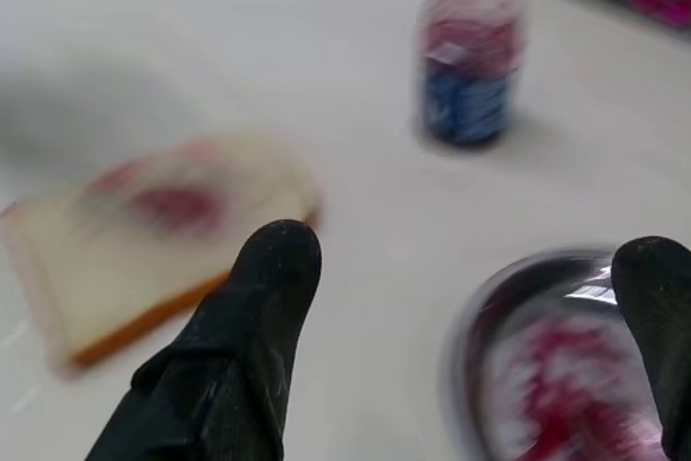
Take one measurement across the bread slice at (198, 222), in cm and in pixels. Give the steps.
Actual size ≈ 14.1 cm
Edge pixels: (27, 295), (308, 176)
Size in pixels = √((308 - 27)² + (295 - 176)²) = 305 px
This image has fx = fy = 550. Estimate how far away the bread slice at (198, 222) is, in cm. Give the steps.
Distance from the camera = focal length · actual size / size in pixels = 550 · 14.1 / 305 = 25.4 cm
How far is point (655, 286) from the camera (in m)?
0.089
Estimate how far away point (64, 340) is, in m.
0.222
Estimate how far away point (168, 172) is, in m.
0.287
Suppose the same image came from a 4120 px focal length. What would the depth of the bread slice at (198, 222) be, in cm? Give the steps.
Distance from the camera = focal length · actual size / size in pixels = 4120 · 14.1 / 305 = 190.5 cm
